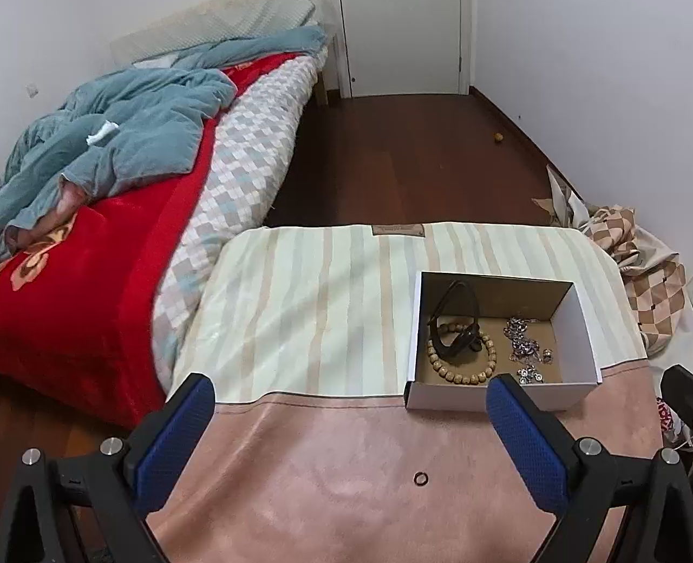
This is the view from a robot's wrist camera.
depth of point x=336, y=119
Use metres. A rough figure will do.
1.85

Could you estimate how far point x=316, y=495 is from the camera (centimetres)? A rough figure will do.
26

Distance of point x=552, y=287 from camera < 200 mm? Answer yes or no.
no

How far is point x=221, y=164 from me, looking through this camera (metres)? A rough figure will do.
0.62

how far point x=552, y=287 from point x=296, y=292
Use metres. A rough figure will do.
0.30

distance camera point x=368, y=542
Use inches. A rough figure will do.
9

